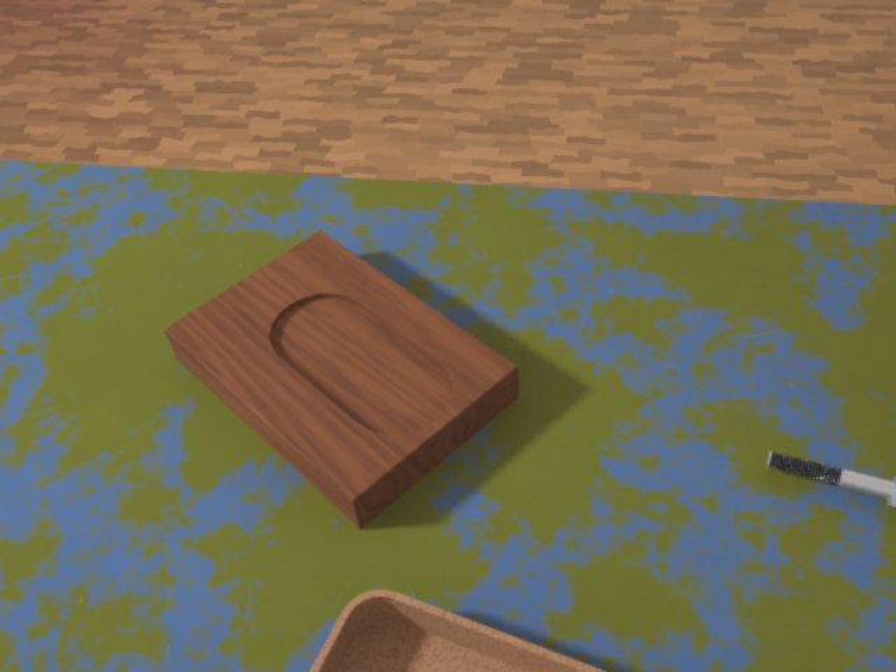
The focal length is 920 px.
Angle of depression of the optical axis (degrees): 47°
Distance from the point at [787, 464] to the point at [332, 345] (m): 0.206 meters
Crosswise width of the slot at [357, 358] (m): 0.048 meters
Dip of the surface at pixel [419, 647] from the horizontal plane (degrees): 0°
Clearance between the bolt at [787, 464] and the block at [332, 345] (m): 0.111 meters
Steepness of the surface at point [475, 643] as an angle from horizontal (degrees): 89°
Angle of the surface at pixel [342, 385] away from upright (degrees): 90°
